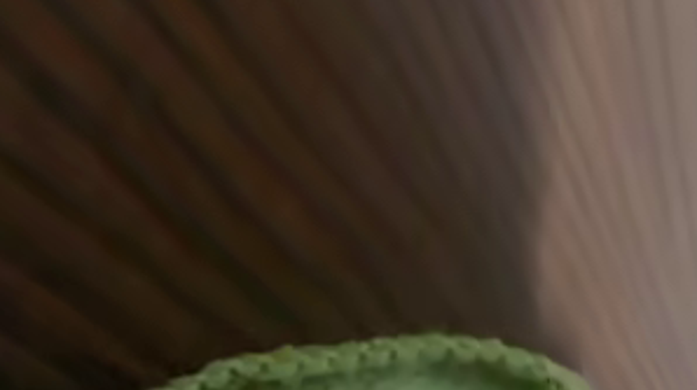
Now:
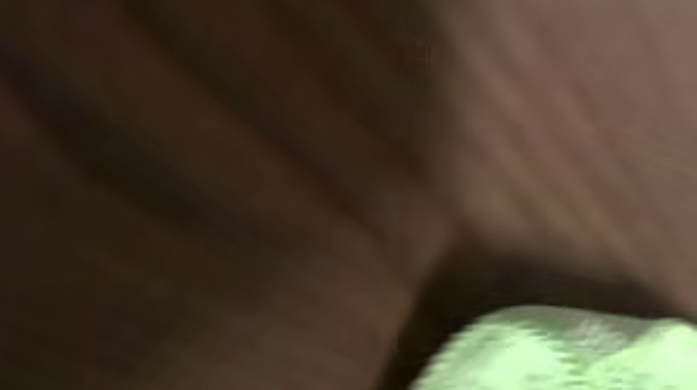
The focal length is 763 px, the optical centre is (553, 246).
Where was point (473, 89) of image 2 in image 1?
out of view
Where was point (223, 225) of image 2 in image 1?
out of view
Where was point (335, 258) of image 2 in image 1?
out of view
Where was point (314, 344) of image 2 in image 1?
out of view
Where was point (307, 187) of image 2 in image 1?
out of view
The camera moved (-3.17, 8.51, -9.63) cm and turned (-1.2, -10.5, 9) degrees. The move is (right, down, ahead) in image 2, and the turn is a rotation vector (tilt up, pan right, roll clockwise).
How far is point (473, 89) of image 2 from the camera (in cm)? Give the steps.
Same point in image 1: out of view, so can't triangulate
Depth ≈ 15.8 cm
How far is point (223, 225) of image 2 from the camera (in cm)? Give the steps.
Same point in image 1: out of view, so can't triangulate
Depth ≈ 11.9 cm
